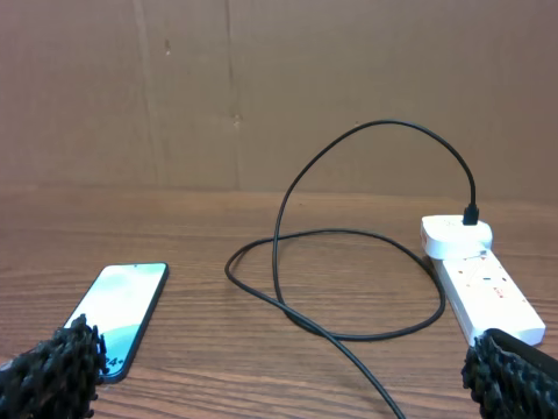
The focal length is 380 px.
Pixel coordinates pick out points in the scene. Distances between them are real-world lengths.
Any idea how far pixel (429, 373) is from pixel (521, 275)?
191 millimetres

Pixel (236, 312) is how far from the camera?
374 millimetres

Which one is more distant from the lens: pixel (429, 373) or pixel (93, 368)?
Pixel (429, 373)

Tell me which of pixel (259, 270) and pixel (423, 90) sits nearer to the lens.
Pixel (259, 270)

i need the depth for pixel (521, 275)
404 millimetres

